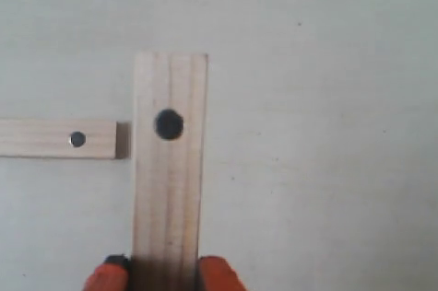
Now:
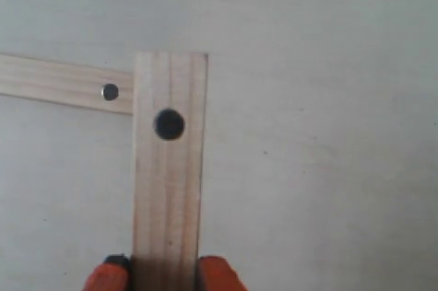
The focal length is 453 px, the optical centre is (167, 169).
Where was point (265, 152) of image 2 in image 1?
[231, 176]
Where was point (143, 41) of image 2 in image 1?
[104, 90]
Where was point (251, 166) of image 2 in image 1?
[221, 190]
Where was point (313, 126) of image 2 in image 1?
[272, 146]
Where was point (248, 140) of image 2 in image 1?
[214, 167]
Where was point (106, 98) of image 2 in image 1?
[74, 145]
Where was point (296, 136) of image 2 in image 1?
[258, 157]
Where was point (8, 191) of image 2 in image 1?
out of view
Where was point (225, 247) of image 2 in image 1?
hidden
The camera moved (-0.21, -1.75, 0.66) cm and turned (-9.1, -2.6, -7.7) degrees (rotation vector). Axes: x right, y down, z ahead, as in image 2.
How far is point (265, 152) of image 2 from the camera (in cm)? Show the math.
Same point in image 1: (231, 176)
Lens distortion: small
With the camera's turn undone = (231, 176) rotated by (9.1, 2.6, 7.7) degrees = (256, 114)
Parallax in y = 114 − 152 = -38 px
Pixels from centre = 114 − 169 = -55 px
Depth = (focal length × move down − pixels from centre × move ahead) / parallax = (453 × (-1.75) − (-55) × 0.66) / (-38) = (-792.75 − (-36.3)) / (-38) = -756.45 / (-38) = 19.9 cm
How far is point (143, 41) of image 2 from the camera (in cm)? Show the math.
Same point in image 1: (104, 90)
Lens distortion: small
With the camera's turn undone = (104, 90) rotated by (9.1, 2.6, 7.7) degrees = (139, 7)
Parallax in y = 7 − 41 = -34 px
Pixels from centre = 7 − 169 = -162 px
Depth = (focal length × move down − pixels from centre × move ahead) / parallax = (453 × (-1.75) − (-162) × 0.66) / (-34) = (-792.75 − (-106.92)) / (-34) = -685.83 / (-34) = 20.2 cm
